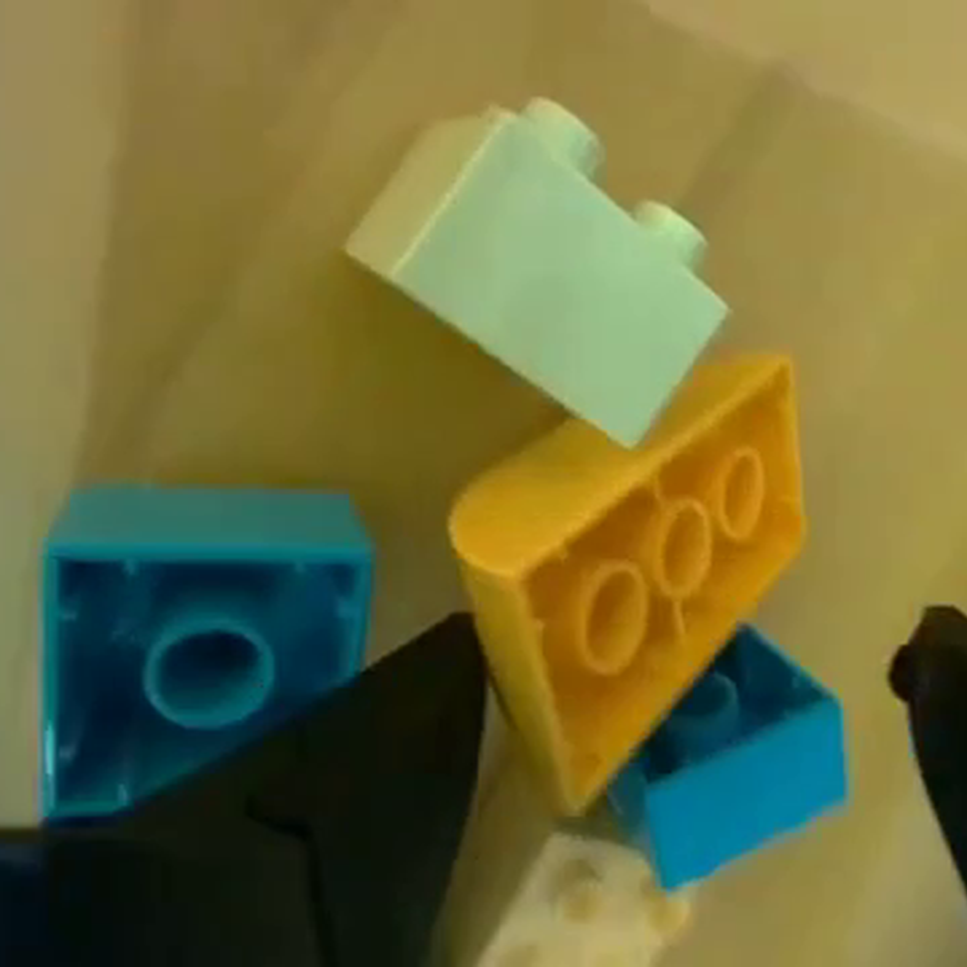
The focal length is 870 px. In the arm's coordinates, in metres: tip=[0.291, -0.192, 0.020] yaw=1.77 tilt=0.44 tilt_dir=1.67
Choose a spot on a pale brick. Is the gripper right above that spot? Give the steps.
Pale brick: pixel (541, 269)
Spot straight below the gripper: (695, 643)
Gap right in the image ≈ -0.020 m
Gap up in the image ≈ 0.048 m
Image right, in the arm's axes = (cos(yaw), sin(yaw)) = (cos(1.77), sin(1.77)) = (-0.198, 0.980)
Image up, in the arm's axes = (-sin(yaw), cos(yaw)) = (-0.980, -0.198)
Move = gap right × image right + gap up × image up = -0.020 × (-0.198, 0.980) + 0.048 × (-0.980, -0.198) = (-0.043, -0.029) m
New position = tip + move = (0.291, -0.192) + (-0.043, -0.029) = (0.248, -0.221) m
Length of the move = √((-0.043)² + (-0.029)²) = 0.052 m
Lined up (within 0.02 m)? 0.052 ≥ 0.02, so no
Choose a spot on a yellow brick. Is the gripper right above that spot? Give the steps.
Yellow brick: pixel (635, 581)
Spot straight below the gripper: (695, 643)
Gap right in the image ≈ -0.011 m
Gap up in the image ≈ 0.013 m
Image right, in the arm's axes = (cos(yaw), sin(yaw)) = (cos(1.77), sin(1.77)) = (-0.198, 0.980)
Image up, in the arm's axes = (-sin(yaw), cos(yaw)) = (-0.980, -0.198)
Move = gap right × image right + gap up × image up = -0.011 × (-0.198, 0.980) + 0.013 × (-0.980, -0.198) = (-0.011, -0.013) m
New position = tip + move = (0.291, -0.192) + (-0.011, -0.013) = (0.280, -0.205) m
Length of the move = √((-0.011)² + (-0.013)²) = 0.017 m
Lined up (within 0.02 m)? 0.017 < 0.02, so yes
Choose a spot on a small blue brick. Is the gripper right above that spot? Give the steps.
Small blue brick: pixel (729, 753)
Spot straight below the gripper: (695, 643)
Gap right in the image ≈ 0.004 m
Gap up in the image ≈ -0.016 m
Image right, in the arm's axes = (cos(yaw), sin(yaw)) = (cos(1.77), sin(1.77)) = (-0.198, 0.980)
Image up, in the arm's axes = (-sin(yaw), cos(yaw)) = (-0.980, -0.198)
Move = gap right × image right + gap up × image up = 0.004 × (-0.198, 0.980) + (-0.016) × (-0.980, -0.198) = (0.015, 0.007) m
New position = tip + move = (0.291, -0.192) + (0.015, 0.007) = (0.306, -0.185) m
Length of the move = √(0.015² + 0.007²) = 0.017 m
Lined up (within 0.02 m)? 0.017 < 0.02, so yes
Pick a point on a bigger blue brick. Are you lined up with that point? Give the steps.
Bigger blue brick: pixel (200, 646)
Spot straight below the gripper: (695, 643)
Gap right in the image ≈ -0.055 m
Gap up in the image ≈ 0.008 m
Image right, in the arm's axes = (cos(yaw), sin(yaw)) = (cos(1.77), sin(1.77)) = (-0.198, 0.980)
Image up, in the arm's axes = (-sin(yaw), cos(yaw)) = (-0.980, -0.198)
Move = gap right × image right + gap up × image up = -0.055 × (-0.198, 0.980) + 0.008 × (-0.980, -0.198) = (0.003, -0.055) m
New position = tip + move = (0.291, -0.192) + (0.003, -0.055) = (0.294, -0.247) m
Length of the move = √(0.003² + (-0.055)²) = 0.055 m
Lined up (within 0.02 m)? 0.055 ≥ 0.02, so no
